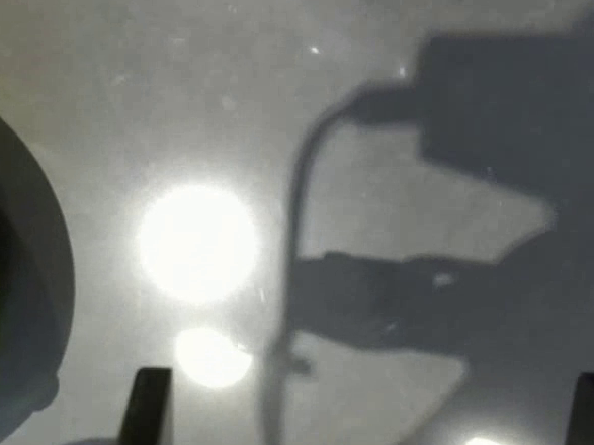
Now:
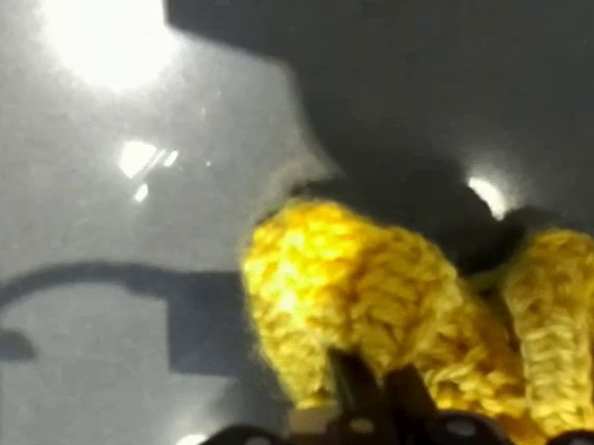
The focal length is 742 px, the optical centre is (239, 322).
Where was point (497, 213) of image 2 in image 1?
out of view
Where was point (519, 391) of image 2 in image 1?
out of view
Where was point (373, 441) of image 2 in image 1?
on the gripper
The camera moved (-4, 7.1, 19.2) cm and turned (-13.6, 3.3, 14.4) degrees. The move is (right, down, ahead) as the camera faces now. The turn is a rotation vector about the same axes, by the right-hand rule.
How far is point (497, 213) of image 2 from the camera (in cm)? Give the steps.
Same point in image 1: out of view, so can't triangulate
Estimated depth ≈ 17.9 cm
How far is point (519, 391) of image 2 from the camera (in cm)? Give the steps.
Same point in image 1: out of view, so can't triangulate
Estimated depth ≈ 15.8 cm
